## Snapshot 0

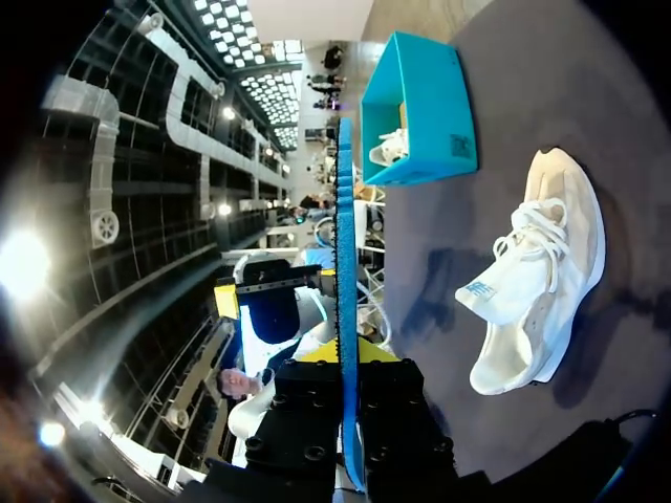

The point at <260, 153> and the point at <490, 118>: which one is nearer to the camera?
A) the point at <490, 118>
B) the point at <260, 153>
A) the point at <490, 118>
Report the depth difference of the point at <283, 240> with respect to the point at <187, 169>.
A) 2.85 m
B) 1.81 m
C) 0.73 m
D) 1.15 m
A) 2.85 m
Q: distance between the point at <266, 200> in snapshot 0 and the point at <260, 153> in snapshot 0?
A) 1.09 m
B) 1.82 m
B) 1.82 m
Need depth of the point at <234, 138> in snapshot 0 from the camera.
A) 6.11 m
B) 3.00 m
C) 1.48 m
A) 6.11 m
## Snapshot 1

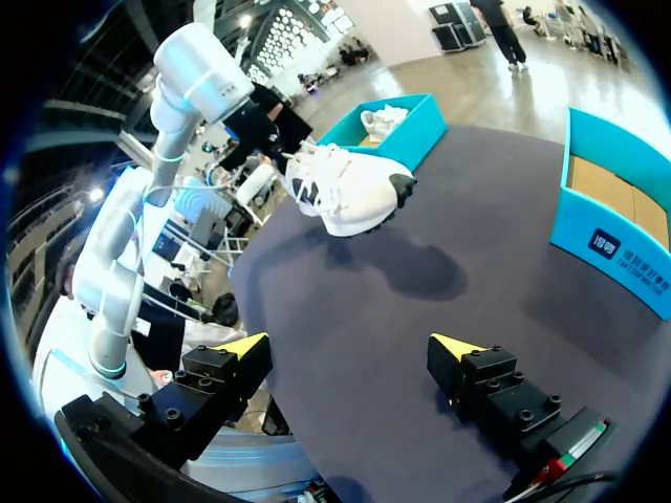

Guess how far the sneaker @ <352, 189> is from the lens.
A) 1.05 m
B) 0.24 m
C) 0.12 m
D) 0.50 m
B) 0.24 m
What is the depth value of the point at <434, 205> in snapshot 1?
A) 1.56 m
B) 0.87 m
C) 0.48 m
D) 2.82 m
C) 0.48 m
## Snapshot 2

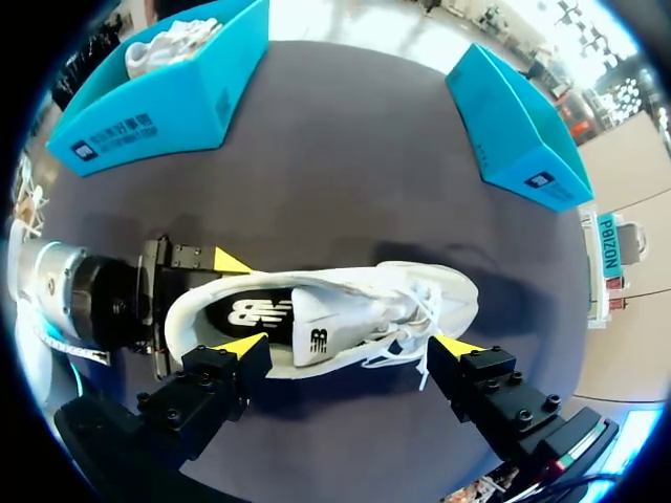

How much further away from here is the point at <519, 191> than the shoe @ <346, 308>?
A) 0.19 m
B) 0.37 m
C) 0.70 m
A) 0.19 m
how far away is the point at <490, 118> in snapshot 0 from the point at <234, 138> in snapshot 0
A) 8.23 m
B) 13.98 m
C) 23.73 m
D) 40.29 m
A) 8.23 m
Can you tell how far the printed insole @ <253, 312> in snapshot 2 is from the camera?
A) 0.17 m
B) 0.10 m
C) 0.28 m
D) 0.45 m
A) 0.17 m
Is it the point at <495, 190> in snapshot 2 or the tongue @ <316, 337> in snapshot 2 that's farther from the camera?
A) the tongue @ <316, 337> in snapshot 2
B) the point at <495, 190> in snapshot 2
B) the point at <495, 190> in snapshot 2
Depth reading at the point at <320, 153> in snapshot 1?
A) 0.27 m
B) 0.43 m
A) 0.27 m
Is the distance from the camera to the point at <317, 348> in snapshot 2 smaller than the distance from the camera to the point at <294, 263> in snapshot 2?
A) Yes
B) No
A) Yes
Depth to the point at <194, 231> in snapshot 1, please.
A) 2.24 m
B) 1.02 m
A) 2.24 m
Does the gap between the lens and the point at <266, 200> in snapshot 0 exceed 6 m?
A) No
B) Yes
B) Yes
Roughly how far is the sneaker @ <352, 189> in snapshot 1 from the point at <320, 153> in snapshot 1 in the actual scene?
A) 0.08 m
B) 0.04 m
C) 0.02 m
A) 0.08 m
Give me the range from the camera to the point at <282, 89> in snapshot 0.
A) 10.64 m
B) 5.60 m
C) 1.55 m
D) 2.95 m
B) 5.60 m
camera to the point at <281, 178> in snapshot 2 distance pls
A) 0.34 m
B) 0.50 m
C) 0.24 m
C) 0.24 m
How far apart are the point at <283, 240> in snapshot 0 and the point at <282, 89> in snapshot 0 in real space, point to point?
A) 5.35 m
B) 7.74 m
A) 5.35 m
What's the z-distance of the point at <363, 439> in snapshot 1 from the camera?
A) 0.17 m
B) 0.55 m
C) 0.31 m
C) 0.31 m
